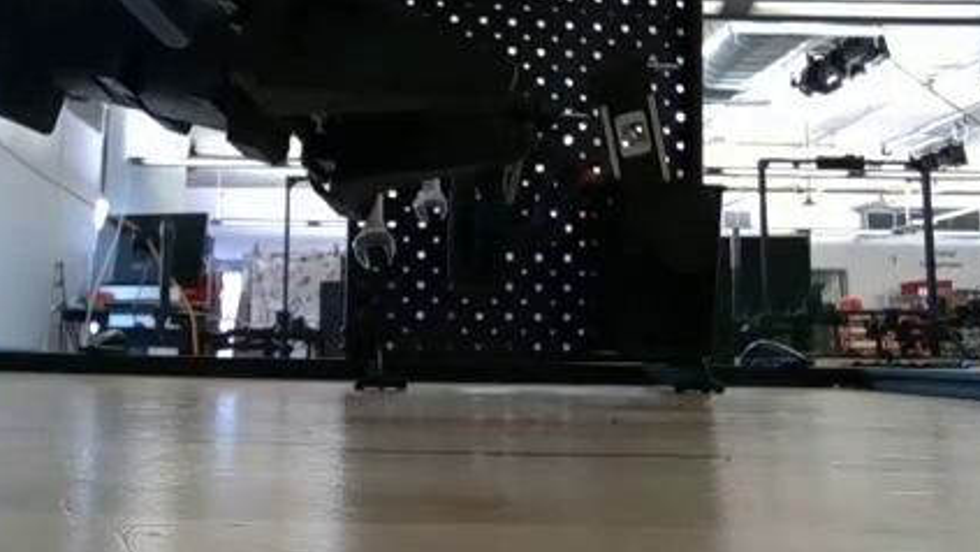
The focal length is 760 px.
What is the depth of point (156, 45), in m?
0.208
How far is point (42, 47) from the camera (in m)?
0.288
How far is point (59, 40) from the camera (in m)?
0.283
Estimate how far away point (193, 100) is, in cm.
25.7
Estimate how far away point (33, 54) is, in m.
0.293
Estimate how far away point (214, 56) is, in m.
0.254
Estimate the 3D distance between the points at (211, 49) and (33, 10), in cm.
8.3
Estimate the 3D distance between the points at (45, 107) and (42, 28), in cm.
4.6
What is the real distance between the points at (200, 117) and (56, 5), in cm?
6.9
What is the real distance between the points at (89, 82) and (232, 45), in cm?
7.4
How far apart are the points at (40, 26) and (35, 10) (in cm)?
0.6
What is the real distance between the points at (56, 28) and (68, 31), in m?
0.006
